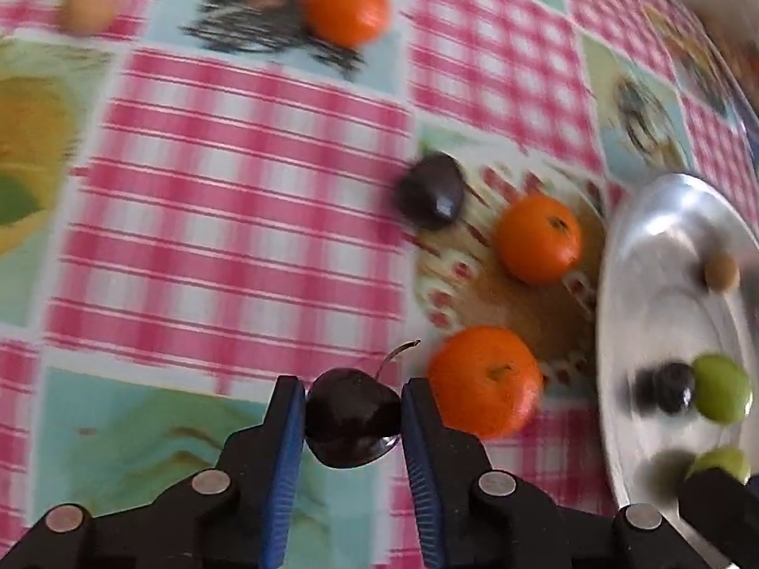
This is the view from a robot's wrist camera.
- Width across the dark fruit located at [428, 195], please.
- ~2.8 cm
- Straight-line distance, the dark cherry located at [349, 414] to the dark fruit located at [428, 195]?
- ~8.8 cm
- What's the camera depth reading for the dark cherry located at [349, 414]?
- ~11.6 cm
